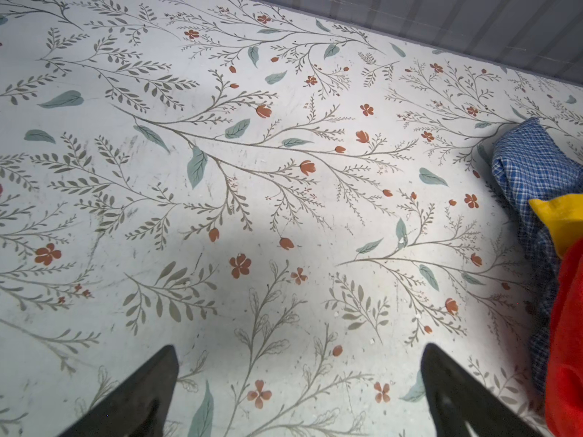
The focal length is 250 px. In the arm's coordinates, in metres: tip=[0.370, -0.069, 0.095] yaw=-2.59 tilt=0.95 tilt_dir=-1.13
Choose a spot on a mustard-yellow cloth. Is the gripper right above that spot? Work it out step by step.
Mustard-yellow cloth: at (574, 214)
Where the gripper would land: (277, 357)
Gap right in the image ≈ 0.237 m
Gap up in the image ≈ 0.096 m
Image right, in the arm's axes = (cos(yaw), sin(yaw)) = (cos(-2.59), sin(-2.59)) = (-0.852, -0.524)
Image up, in the arm's axes = (-sin(yaw), cos(yaw)) = (0.524, -0.852)
Move = gap right × image right + gap up × image up = 0.237 × (-0.852, -0.524) + 0.096 × (0.524, -0.852) = (-0.152, -0.206) m
Goal = tip + move = (0.370, -0.069) + (-0.152, -0.206) = (0.218, -0.275) m
Length of the move = √((-0.152)² + (-0.206)²) = 0.256 m
Lined up (within 0.02 m)? 0.256 ≥ 0.02, so no
